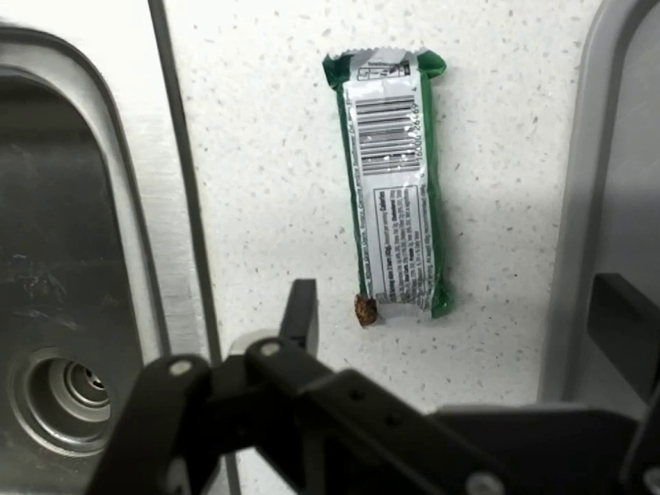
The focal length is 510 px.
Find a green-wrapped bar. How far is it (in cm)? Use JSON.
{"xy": [393, 188], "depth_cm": 22.1}
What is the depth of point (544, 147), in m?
0.231
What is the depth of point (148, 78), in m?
0.245
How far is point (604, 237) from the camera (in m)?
0.236
